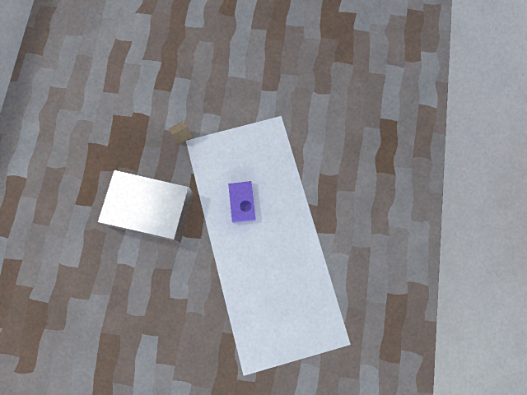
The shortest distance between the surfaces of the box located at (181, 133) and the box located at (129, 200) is 0.10 m.
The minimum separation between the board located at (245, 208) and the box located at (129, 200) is 0.07 m.
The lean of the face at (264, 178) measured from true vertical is 90 deg.
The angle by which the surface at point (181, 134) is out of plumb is 1 deg.
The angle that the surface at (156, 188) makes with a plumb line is 90 deg.
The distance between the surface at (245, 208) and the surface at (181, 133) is 0.20 m.
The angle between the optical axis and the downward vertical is 12 deg.
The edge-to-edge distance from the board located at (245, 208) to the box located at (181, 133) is 0.13 m.
